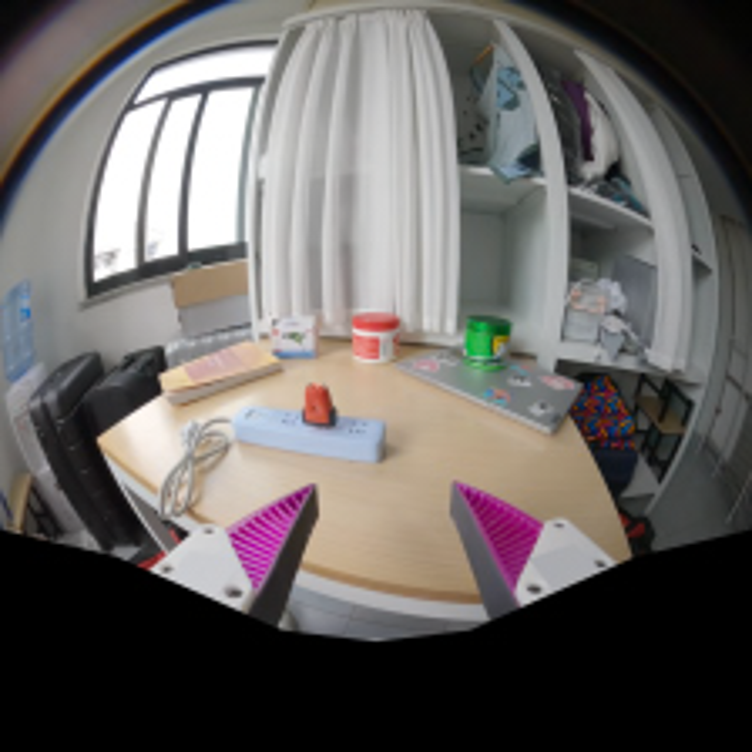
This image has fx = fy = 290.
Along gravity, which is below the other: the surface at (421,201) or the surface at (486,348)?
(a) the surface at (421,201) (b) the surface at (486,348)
(b) the surface at (486,348)
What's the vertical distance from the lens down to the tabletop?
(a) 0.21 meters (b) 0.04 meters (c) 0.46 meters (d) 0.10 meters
(a) 0.21 meters
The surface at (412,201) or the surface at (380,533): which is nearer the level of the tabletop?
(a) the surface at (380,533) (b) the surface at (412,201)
(a) the surface at (380,533)
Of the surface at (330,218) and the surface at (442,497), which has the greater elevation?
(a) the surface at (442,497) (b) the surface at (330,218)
(b) the surface at (330,218)
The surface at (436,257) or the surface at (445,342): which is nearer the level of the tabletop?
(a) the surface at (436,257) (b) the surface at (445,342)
(b) the surface at (445,342)
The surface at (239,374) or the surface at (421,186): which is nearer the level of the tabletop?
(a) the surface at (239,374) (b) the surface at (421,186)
(a) the surface at (239,374)
